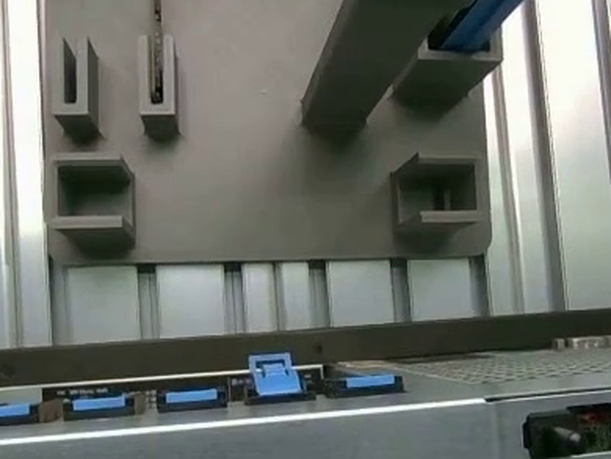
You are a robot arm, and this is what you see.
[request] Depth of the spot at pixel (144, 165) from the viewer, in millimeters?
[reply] About 290mm.
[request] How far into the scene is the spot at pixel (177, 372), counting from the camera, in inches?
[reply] 10.3in or so.
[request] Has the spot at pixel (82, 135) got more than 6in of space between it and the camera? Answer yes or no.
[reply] Yes.
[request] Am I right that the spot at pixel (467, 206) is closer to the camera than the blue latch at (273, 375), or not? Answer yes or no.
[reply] No.
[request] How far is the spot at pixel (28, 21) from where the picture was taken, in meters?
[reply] Roughly 0.301m.
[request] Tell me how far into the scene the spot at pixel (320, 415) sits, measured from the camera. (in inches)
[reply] Close to 4.6in.
